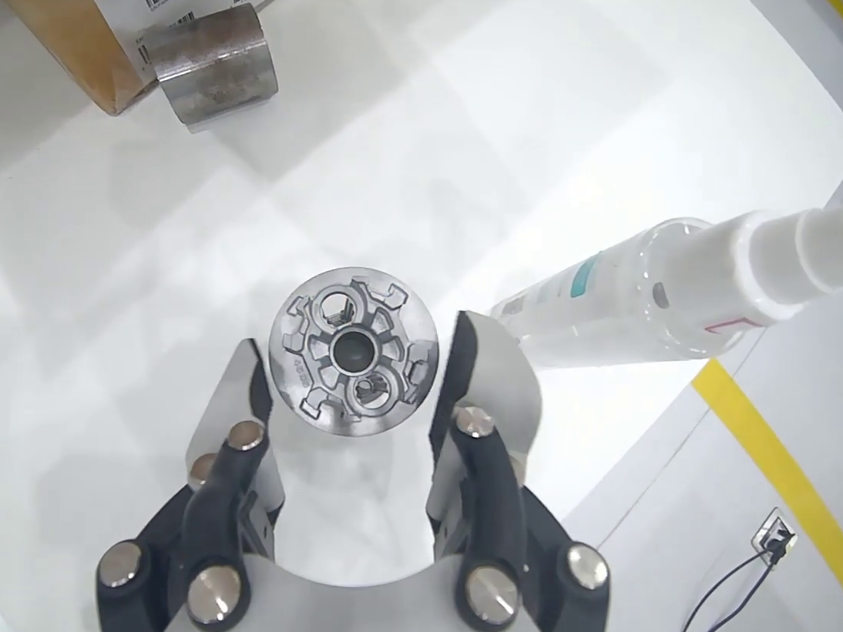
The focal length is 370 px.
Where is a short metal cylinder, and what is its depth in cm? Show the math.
Position in the image: (212, 62)
Edge pixels: (159, 82), (267, 44)
Span in the image = sqrt((267 - 159)**2 + (82 - 44)**2) = 114 px
True span ~ 5.1 cm
Distance = focal length * true span / span in the image = 370 * 5.1 / 114 = 16.6 cm
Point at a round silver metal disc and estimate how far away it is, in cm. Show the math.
Position in the image: (352, 342)
Edge pixels: (273, 324), (433, 378)
Span in the image = sqrt((433 - 273)**2 + (378 - 324)**2) = 169 px
True span ~ 5.3 cm
Distance = focal length * true span / span in the image = 370 * 5.3 / 169 = 11.6 cm
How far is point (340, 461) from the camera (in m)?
0.178
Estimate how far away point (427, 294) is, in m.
0.188
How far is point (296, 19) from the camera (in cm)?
19.7
